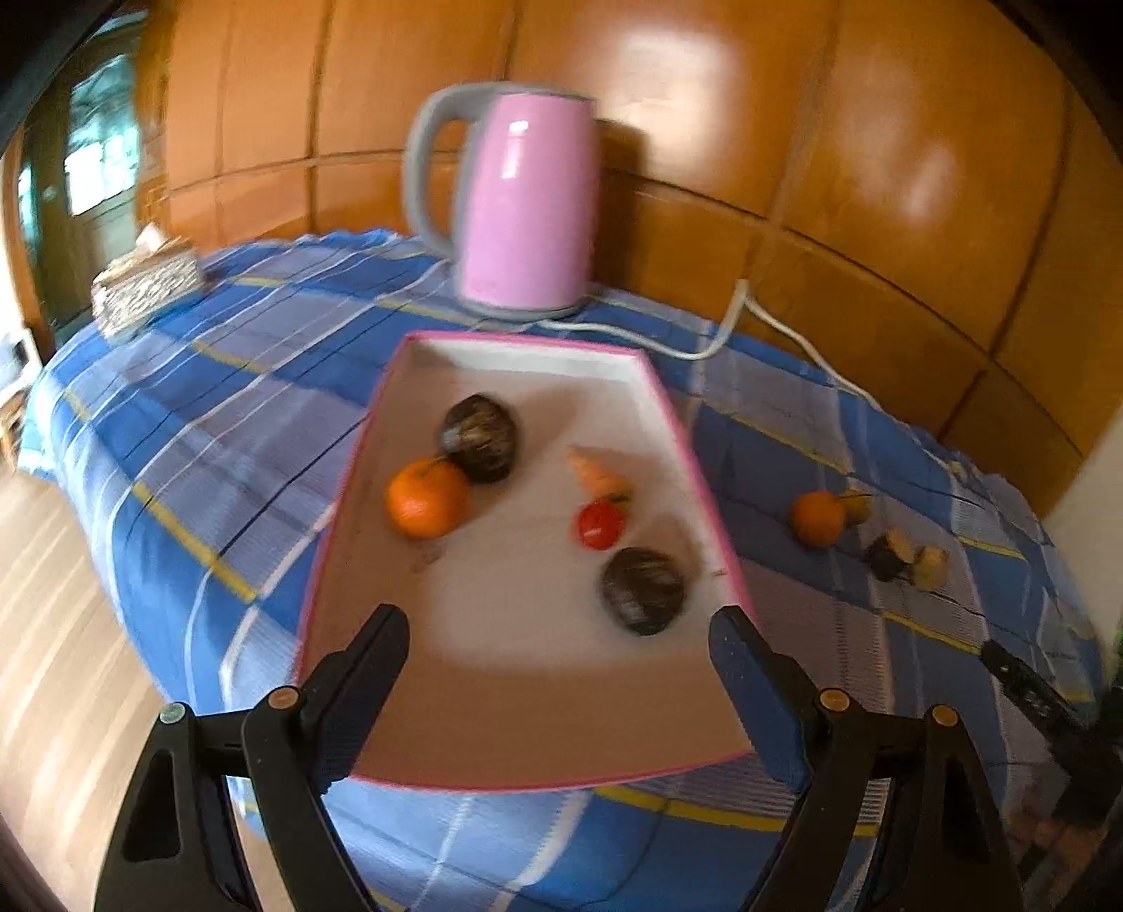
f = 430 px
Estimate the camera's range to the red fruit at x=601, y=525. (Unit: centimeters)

The red fruit at x=601, y=525 sits about 21.2 cm away.

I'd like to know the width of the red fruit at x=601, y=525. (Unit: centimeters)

The red fruit at x=601, y=525: about 2.5 cm.

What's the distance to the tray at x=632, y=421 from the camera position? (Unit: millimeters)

The camera is 312 mm from the tray at x=632, y=421.

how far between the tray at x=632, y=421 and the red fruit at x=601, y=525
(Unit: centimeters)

It's about 12.5 cm.

